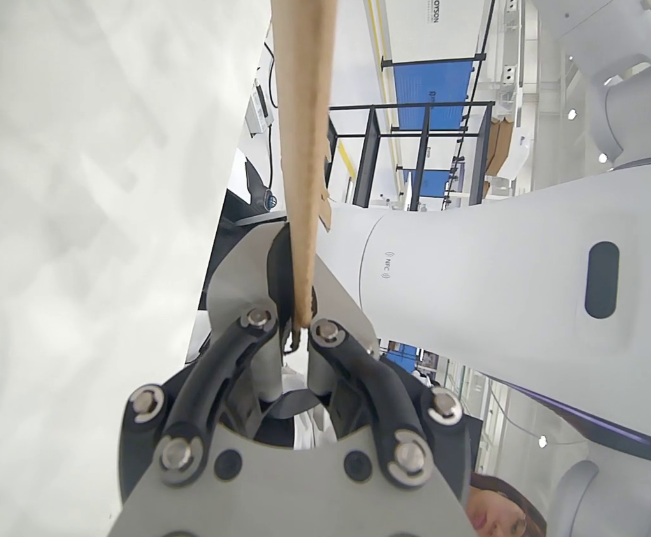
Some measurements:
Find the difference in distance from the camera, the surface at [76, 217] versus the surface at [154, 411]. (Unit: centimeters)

13.5

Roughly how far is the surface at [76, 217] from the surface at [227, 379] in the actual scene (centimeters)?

21.3

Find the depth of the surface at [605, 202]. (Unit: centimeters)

30.1

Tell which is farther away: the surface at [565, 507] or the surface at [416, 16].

surface at [416, 16]

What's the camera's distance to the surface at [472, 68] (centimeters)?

327.2

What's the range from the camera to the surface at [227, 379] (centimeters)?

7.8

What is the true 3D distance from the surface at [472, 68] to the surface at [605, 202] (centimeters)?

388.7

